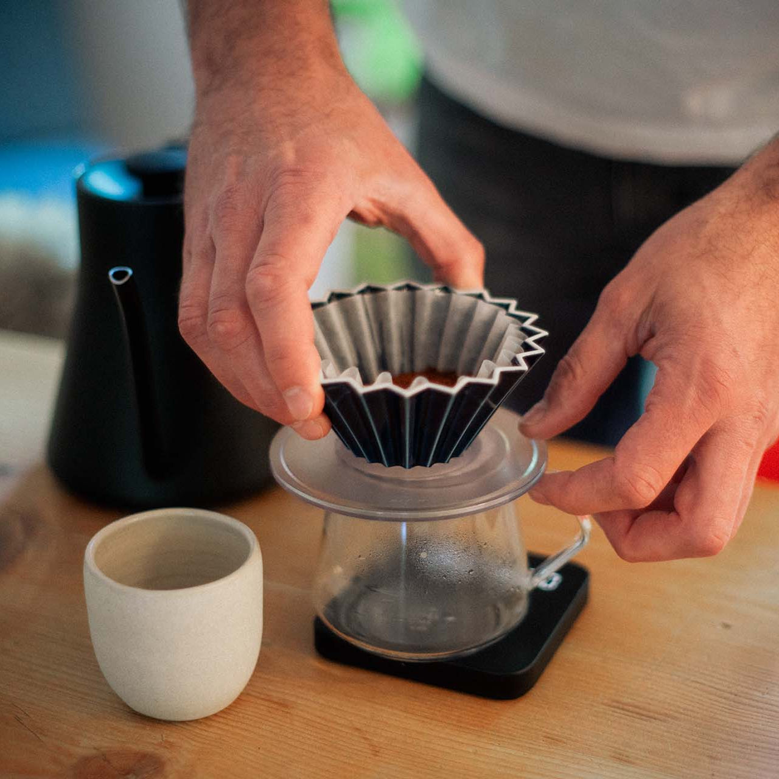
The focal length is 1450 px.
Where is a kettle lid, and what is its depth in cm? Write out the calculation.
Location: (137, 176)
Edge pixels: (78, 183), (184, 170)
Size in the image = sqrt((184 - 78)^2 + (183 - 170)^2) = 107 px
Actual size ≈ 5.5 cm
Distance = focal length * actual size / size in the image = 1450 * 5.5 / 107 = 74.5 cm
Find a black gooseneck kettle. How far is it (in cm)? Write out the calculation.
Location: (144, 358)
Edge pixels: (113, 159), (166, 505)
Size in the image = sqrt((166 - 113)^2 + (505 - 159)^2) = 350 px
Actual size ≈ 18.1 cm
Distance = focal length * actual size / size in the image = 1450 * 18.1 / 350 = 75.0 cm
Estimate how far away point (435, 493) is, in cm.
62.6
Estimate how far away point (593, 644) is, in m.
0.685
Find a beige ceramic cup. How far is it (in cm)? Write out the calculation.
Location: (174, 610)
Edge pixels: (168, 509), (184, 719)
Size in the image = sqrt((184 - 168)^2 + (719 - 509)^2) = 211 px
Actual size ≈ 9.0 cm
Distance = focal length * actual size / size in the image = 1450 * 9.0 / 211 = 61.8 cm
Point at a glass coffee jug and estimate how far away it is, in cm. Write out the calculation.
Location: (422, 542)
Edge pixels: (275, 477), (569, 558)
Size in the image = sqrt((569 - 275)^2 + (558 - 477)^2) = 305 px
Actual size ≈ 13.8 cm
Distance = focal length * actual size / size in the image = 1450 * 13.8 / 305 = 65.6 cm
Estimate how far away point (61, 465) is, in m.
0.788
